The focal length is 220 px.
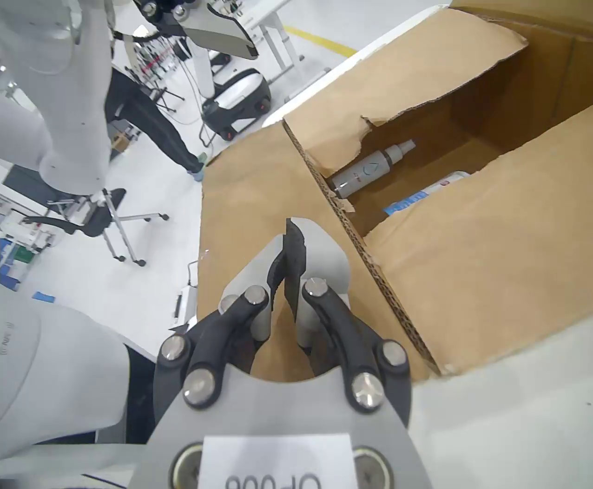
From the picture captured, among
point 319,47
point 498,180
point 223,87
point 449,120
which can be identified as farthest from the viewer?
point 319,47

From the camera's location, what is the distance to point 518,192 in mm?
130

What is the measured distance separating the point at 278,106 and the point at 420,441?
2.348m

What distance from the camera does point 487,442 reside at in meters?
0.179

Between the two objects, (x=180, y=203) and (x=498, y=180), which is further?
(x=180, y=203)

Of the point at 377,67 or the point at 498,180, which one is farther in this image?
the point at 377,67

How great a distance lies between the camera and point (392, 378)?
0.063 m

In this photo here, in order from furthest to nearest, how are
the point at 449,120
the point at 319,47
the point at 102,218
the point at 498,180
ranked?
the point at 319,47 > the point at 102,218 > the point at 449,120 > the point at 498,180

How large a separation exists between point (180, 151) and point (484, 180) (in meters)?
1.994

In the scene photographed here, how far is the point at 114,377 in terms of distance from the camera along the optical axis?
14.37 inches

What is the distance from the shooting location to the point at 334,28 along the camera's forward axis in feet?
7.541

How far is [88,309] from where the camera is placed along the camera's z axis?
1914mm

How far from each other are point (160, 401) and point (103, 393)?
0.434m

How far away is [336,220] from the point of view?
0.161 meters

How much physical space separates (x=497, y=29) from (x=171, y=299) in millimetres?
1714

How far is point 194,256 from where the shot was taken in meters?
1.539

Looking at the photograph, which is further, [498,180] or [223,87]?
[223,87]

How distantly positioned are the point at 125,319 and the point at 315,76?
257.4 centimetres

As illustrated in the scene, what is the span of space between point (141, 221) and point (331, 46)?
8.673ft

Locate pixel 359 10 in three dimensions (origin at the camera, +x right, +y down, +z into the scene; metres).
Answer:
(0.711, -2.607, 2.221)

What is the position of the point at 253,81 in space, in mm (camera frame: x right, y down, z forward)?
(-377, -1414, 1822)

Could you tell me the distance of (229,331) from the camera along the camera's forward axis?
0.071m

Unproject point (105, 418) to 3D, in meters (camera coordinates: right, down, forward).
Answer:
(-0.299, 0.273, 0.320)
